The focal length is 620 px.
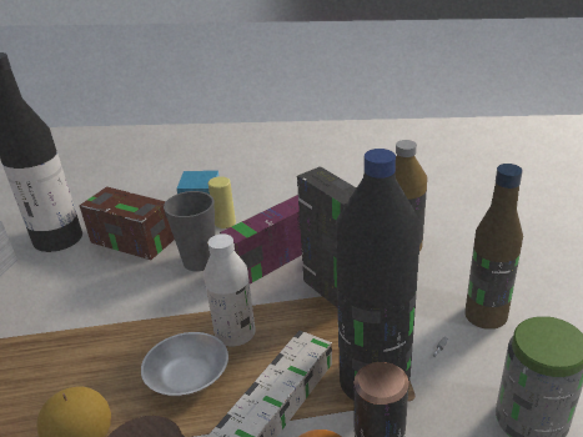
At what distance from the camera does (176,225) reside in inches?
36.06

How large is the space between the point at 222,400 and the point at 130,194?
0.413 m

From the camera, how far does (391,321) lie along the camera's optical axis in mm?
651

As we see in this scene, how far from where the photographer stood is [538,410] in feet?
2.039

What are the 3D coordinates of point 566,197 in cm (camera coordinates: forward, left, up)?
(107.8, -49.6, 3.8)

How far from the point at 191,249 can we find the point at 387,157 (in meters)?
0.438

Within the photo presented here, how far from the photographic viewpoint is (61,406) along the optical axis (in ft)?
2.230

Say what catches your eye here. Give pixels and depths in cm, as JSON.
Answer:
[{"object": "box", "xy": [126, 222], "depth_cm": 97.7}, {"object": "bottle", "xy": [31, 164], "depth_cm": 95.4}]

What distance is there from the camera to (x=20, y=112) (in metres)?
0.931

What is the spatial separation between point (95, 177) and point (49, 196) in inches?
9.70

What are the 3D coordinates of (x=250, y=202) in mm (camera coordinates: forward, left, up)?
(1125, 71, 27)

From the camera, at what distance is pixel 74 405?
26.80 inches

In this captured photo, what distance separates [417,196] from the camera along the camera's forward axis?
2.975ft

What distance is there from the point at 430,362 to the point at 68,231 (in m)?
0.607

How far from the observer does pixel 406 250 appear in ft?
1.991
